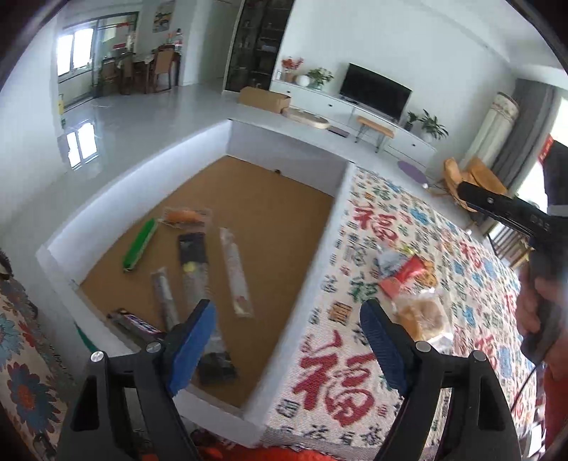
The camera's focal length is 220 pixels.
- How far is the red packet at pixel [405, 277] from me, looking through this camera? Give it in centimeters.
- roughly 34.1 centimeters
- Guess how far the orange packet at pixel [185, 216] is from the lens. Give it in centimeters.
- roughly 32.0 centimeters
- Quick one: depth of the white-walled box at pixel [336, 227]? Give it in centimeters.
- roughly 25.9 centimeters
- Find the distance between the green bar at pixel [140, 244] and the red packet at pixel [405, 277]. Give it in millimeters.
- roughly 426 millimeters
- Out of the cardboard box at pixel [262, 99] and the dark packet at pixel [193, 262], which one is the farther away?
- the cardboard box
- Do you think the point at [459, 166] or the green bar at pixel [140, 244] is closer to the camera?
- the green bar at pixel [140, 244]
